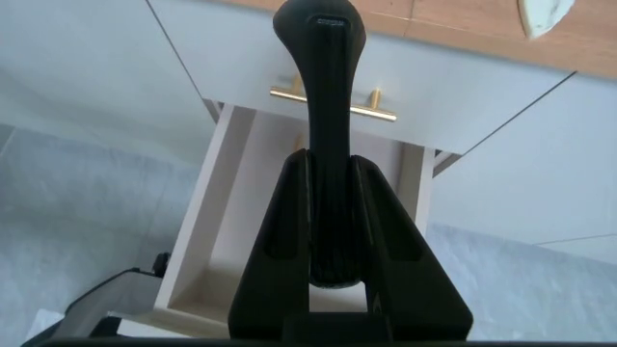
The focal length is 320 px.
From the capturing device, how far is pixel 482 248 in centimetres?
89.5

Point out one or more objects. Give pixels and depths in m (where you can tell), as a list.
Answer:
- black utensil [323, 77]
- open drawer [236, 222]: 0.576 m

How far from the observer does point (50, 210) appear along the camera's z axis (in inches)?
37.90

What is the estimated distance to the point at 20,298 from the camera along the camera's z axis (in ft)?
3.038

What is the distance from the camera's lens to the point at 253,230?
575mm

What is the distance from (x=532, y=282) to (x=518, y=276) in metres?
0.042

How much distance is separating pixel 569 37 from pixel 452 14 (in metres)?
0.095

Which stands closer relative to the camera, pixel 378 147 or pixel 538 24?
pixel 538 24

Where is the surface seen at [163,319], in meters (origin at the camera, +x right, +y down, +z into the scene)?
(-0.187, 0.192, 0.408)

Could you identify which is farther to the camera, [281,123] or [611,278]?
[611,278]

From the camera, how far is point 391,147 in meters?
0.613

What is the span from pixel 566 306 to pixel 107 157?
141.9 centimetres

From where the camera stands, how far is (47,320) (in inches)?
35.51

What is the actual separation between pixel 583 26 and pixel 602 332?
99.5 cm

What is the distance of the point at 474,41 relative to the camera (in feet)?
0.820

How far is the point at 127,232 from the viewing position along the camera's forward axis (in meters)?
0.939

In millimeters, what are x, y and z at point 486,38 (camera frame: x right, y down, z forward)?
(142, -106, 247)
